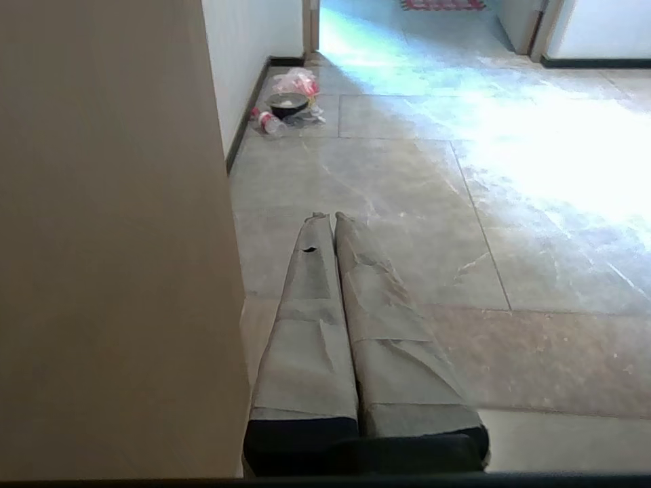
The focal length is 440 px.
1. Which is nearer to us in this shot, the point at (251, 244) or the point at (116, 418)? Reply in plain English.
The nearer one is the point at (116, 418).
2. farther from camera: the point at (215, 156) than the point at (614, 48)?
nope
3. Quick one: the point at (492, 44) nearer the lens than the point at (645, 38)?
nope
